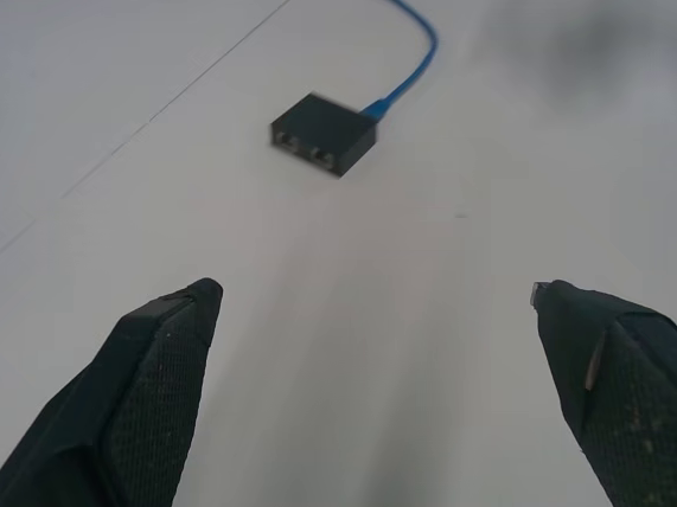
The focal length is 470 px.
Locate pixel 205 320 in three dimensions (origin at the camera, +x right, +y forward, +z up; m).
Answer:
(-0.027, 0.094, -0.013)

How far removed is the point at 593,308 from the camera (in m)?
0.078

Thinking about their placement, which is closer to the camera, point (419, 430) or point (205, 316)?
point (205, 316)

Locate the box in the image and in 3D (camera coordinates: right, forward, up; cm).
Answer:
(324, 132), at (-0.9, 29.0, 7.5)

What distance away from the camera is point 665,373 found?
62 millimetres

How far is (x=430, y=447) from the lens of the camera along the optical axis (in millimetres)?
181

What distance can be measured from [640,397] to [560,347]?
22 mm

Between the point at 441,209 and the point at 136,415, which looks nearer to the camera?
the point at 136,415

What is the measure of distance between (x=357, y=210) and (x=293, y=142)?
0.207 feet

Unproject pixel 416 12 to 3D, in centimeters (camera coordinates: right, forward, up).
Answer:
(6.7, 40.1, 20.9)

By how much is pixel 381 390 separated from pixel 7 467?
15.7cm

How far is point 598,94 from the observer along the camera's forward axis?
337mm

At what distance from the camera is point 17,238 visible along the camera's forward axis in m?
0.250

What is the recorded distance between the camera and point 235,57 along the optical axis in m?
0.360

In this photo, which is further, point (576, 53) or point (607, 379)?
point (576, 53)

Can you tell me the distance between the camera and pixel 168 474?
0.073m

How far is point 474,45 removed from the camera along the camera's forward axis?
37.0 cm

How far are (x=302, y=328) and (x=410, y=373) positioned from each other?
0.053 m
